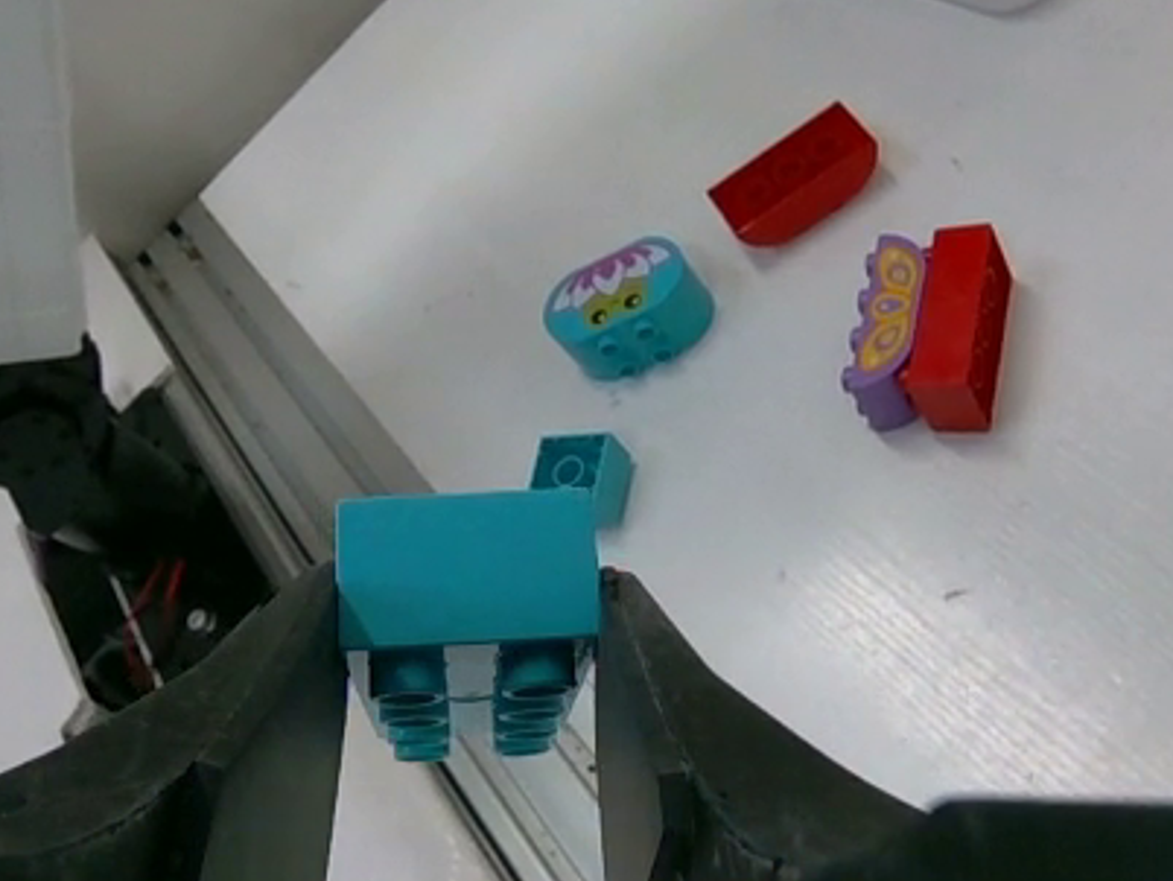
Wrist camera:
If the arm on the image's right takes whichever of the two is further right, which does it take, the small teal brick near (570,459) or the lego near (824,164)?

the lego

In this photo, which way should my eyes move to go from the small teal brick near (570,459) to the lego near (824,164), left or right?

right

